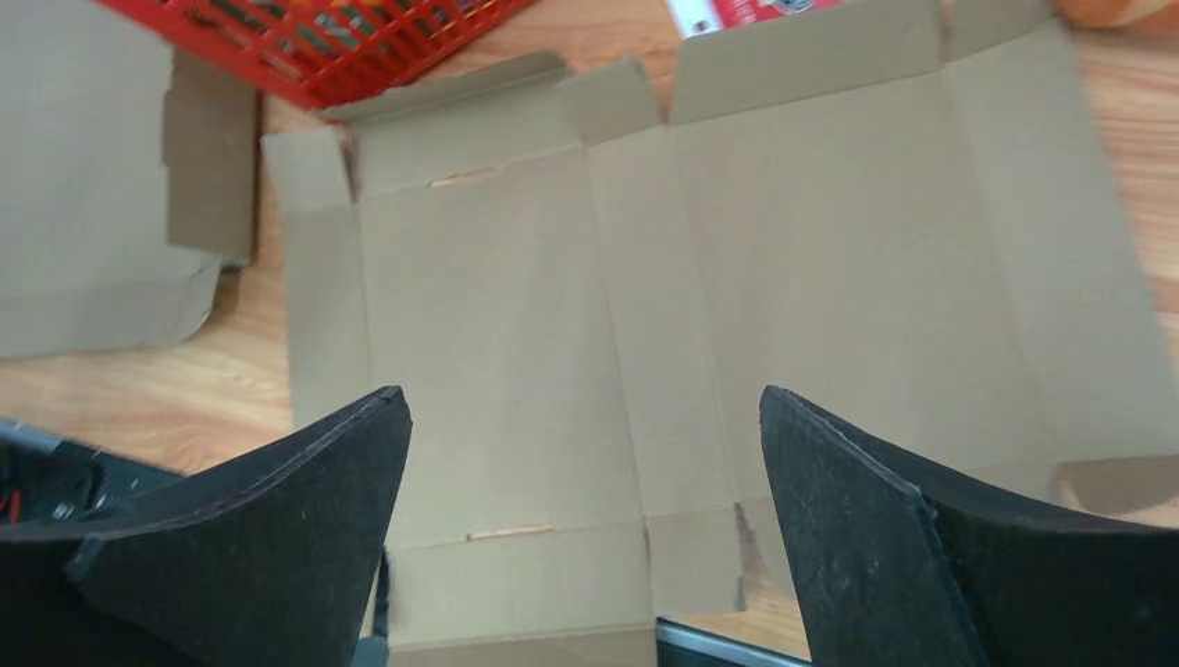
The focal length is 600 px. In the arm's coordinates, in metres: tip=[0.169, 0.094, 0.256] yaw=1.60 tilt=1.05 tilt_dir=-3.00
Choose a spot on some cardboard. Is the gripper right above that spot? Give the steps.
Cardboard: pixel (587, 267)
Going straight down, the gripper lands at: (651, 417)
Offset right in the image ≈ -0.042 m
Offset up in the image ≈ 0.103 m
Image right, in the arm's axes = (cos(yaw), sin(yaw)) = (cos(1.60), sin(1.60)) = (-0.029, 1.000)
Image up, in the arm's axes = (-sin(yaw), cos(yaw)) = (-1.000, -0.029)
Move = offset right × image right + offset up × image up = -0.042 × (-0.029, 1.000) + 0.103 × (-1.000, -0.029) = (-0.102, -0.045) m
Goal = tip + move = (0.169, 0.094) + (-0.102, -0.045) = (0.067, 0.049) m
Length of the move = √((-0.102)² + (-0.045)²) = 0.111 m
Lined up (within 0.02 m)? 0.111 ≥ 0.02, so no
